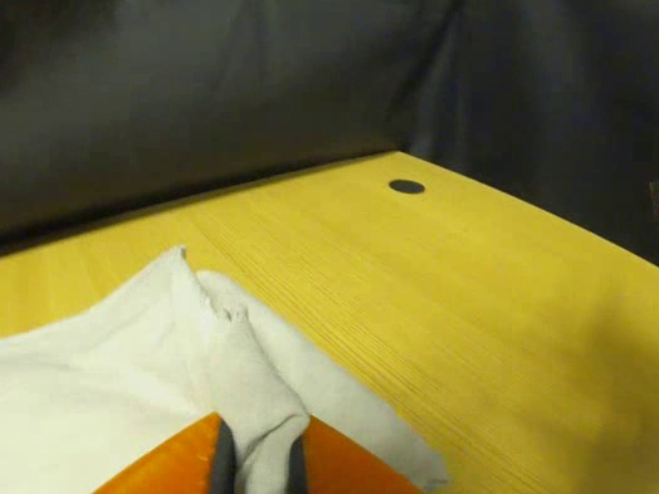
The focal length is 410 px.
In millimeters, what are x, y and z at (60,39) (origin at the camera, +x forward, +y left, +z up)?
(260, 235, 220)

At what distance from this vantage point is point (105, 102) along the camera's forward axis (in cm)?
32.8

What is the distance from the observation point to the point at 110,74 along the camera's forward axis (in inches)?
12.38

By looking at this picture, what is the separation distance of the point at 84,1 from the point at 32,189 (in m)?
0.226

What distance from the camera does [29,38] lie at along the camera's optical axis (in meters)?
0.238

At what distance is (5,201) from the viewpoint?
31.7 cm

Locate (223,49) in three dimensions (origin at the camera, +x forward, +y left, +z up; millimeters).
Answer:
(372, 106, 241)

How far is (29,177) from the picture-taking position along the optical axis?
1.054 feet

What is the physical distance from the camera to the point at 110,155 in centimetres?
36.7

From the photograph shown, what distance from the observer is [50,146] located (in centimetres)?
31.8

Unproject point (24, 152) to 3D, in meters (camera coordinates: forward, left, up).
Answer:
(0.302, 0.296, 0.109)

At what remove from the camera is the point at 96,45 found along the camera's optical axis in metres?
0.287

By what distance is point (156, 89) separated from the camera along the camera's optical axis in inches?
14.01
